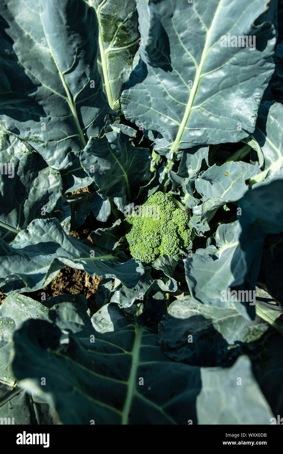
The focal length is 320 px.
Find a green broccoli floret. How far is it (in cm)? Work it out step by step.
Pixel: (157, 228)
Opposite edges: (135, 257), (177, 203)
Size in the image = √((177 − 135)² + (257 − 203)²) = 68 px
Physical size ≈ 12.7 cm
Depth = focal length × physical size / size in the image = 320 × 12.7 / 68 = 59.8 cm
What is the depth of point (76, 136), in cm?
52.8
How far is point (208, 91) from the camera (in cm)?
49.2
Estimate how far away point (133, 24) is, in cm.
54.3
